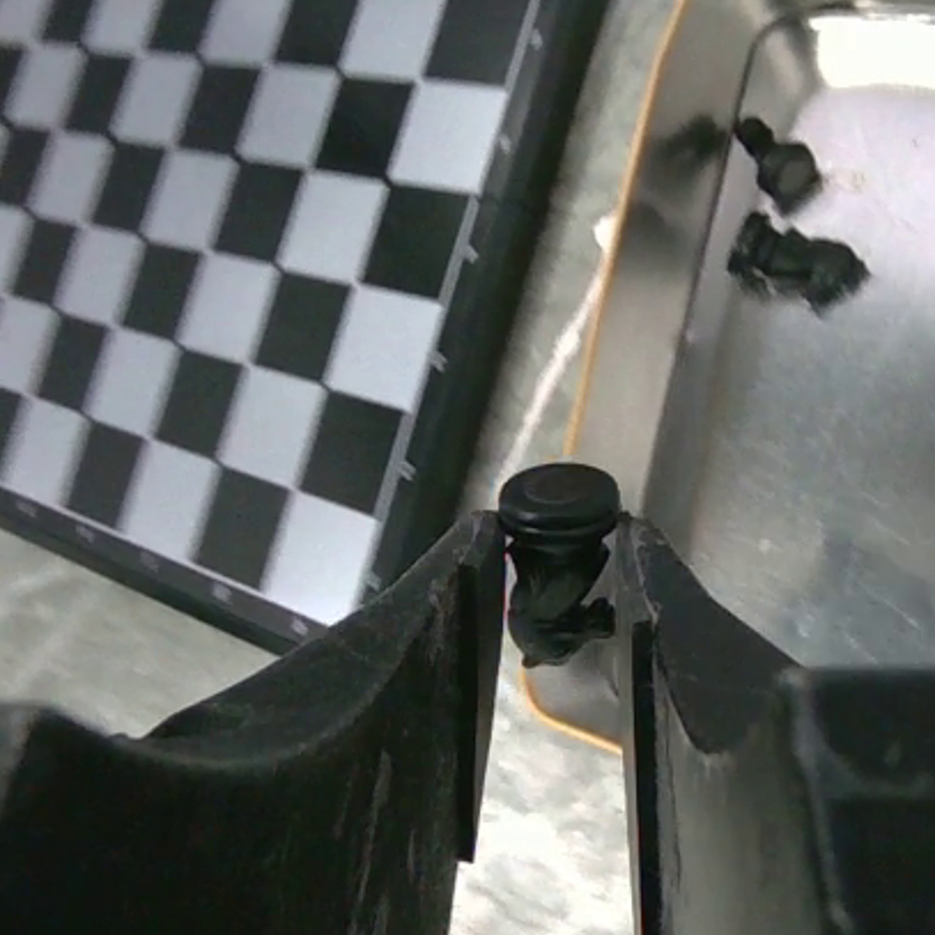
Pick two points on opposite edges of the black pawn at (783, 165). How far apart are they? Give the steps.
Real size: about 2.5 cm
Endpoints: (760, 119), (802, 204)
Apparent size = sqrt((802 - 760)^2 + (204 - 119)^2) = 95 px
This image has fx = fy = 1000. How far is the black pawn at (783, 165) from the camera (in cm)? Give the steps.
Depth = focal length * real size / apparent size = 1000 * 2.5 / 95 = 26.3 cm
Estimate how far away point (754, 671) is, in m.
0.09
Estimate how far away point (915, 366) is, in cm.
24.1
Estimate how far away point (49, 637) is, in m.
0.35
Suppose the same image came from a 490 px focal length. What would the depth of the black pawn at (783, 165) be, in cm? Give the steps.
Depth = focal length * real size / apparent size = 490 * 2.5 / 95 = 12.9 cm
